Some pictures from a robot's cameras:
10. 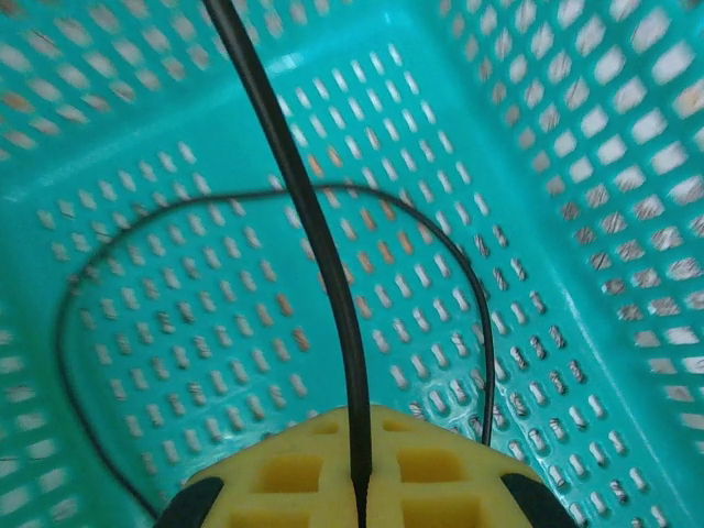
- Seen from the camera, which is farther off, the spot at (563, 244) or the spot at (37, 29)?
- The spot at (563, 244)
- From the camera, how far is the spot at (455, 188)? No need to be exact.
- 18 cm
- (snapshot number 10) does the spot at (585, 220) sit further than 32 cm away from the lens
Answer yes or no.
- No
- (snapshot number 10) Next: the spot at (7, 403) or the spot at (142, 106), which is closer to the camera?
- The spot at (7, 403)
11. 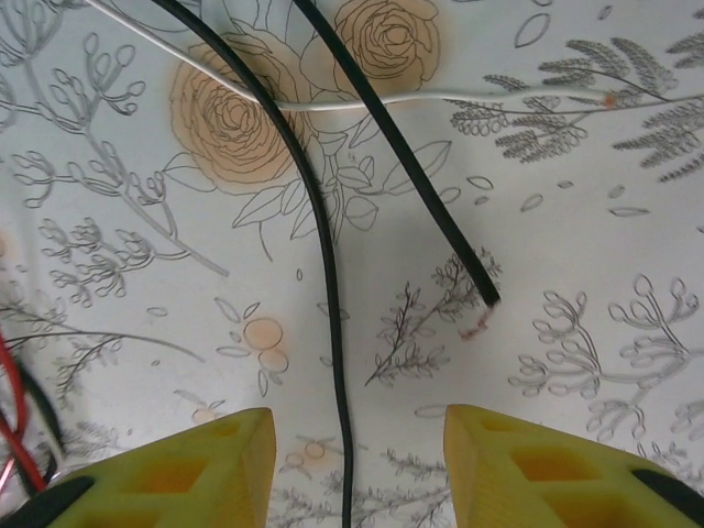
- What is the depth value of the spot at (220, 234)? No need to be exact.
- 13 cm
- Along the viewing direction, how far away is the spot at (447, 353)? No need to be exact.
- 13 cm
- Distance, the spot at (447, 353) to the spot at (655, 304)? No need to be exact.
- 6 cm
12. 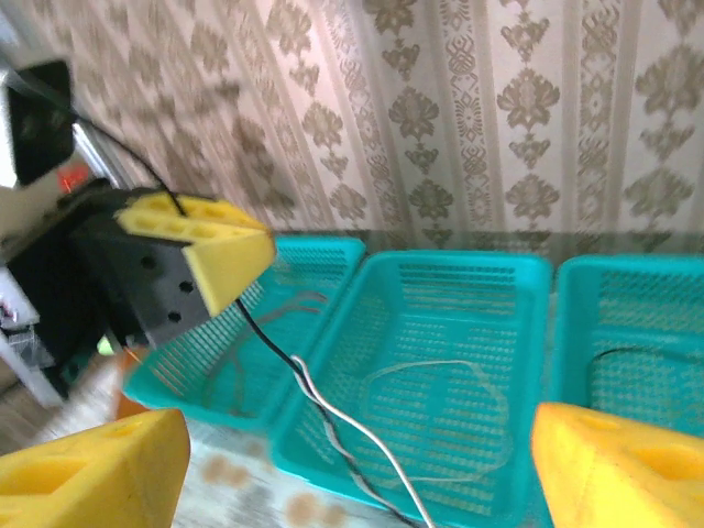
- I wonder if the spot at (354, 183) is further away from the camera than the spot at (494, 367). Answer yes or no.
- Yes
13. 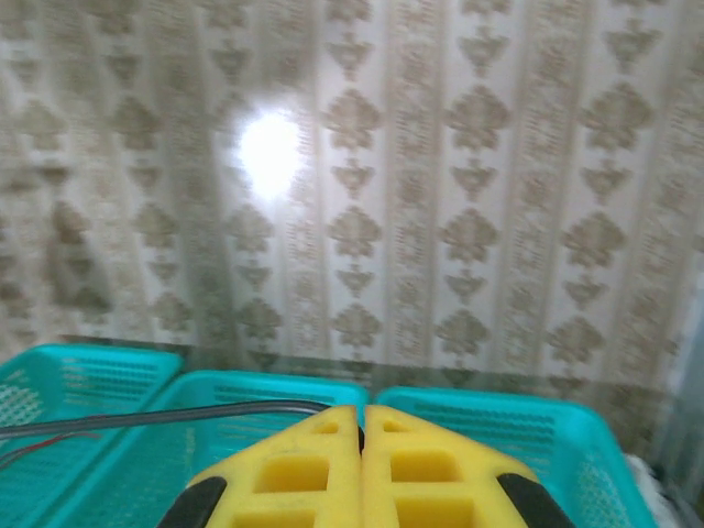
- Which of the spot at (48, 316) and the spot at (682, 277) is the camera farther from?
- The spot at (48, 316)
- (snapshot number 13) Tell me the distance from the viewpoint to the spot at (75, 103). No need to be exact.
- 55 cm
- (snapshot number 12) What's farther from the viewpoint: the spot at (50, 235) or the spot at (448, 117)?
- The spot at (448, 117)
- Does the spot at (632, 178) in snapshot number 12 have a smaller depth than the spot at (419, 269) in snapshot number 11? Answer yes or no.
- No
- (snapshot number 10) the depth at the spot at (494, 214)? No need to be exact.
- 18 cm
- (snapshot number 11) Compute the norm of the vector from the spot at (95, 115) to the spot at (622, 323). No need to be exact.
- 16 cm
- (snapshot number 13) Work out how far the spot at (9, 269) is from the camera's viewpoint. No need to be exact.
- 67 cm
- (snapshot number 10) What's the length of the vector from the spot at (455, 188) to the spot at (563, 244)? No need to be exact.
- 5 cm
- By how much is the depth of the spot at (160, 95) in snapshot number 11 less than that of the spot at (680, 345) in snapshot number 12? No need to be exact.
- 40 cm
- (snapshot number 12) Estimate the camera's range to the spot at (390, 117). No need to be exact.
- 58 cm
